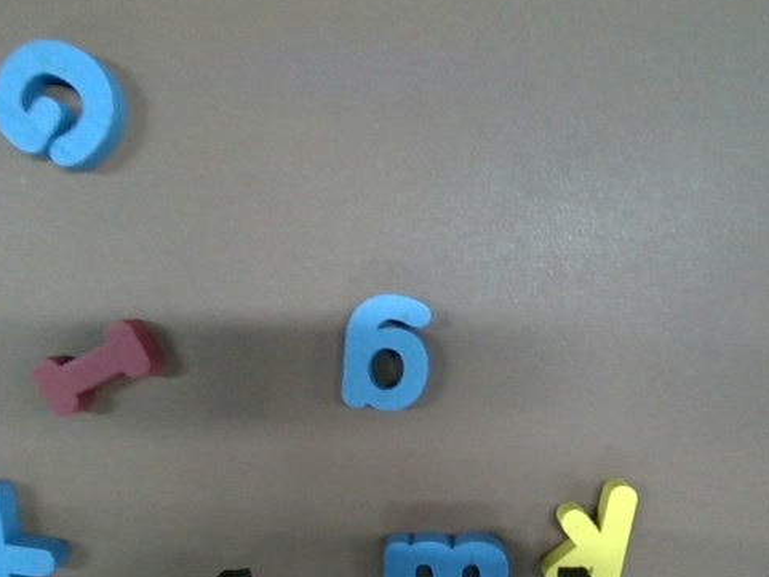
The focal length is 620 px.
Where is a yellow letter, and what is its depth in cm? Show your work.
Position in the image: (595, 536)
Edge pixels: (562, 528), (629, 543)
Size in pixels = √((629 - 562)² + (543 - 528)²) = 69 px
Physical size ≈ 2.0 cm
Depth = focal length · physical size / size in pixels = 620 · 2.0 / 69 = 18.0 cm
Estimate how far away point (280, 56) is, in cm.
17.1
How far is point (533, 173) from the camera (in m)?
0.176
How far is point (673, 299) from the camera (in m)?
0.180
